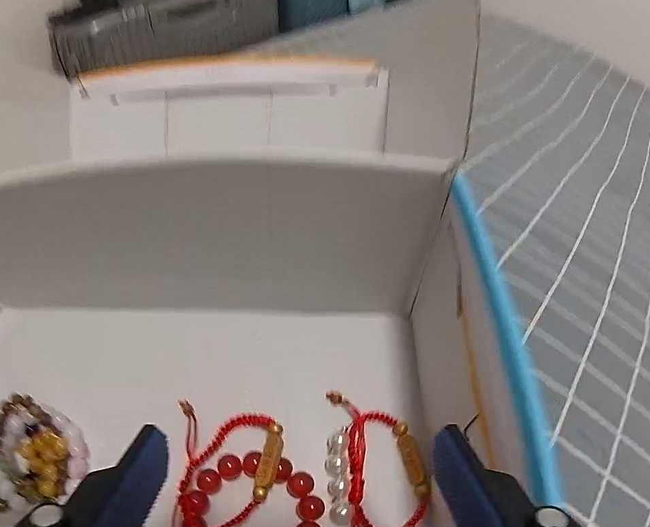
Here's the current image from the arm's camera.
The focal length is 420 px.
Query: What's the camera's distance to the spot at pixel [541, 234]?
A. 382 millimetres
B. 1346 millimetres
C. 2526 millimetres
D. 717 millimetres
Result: A
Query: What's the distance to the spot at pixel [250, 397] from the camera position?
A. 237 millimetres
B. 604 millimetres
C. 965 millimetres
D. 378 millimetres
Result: A
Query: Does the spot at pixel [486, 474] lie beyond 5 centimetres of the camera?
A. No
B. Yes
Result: B
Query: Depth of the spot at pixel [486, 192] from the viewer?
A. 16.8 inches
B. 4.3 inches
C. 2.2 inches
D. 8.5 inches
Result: A
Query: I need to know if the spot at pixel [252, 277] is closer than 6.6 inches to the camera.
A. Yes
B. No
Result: B
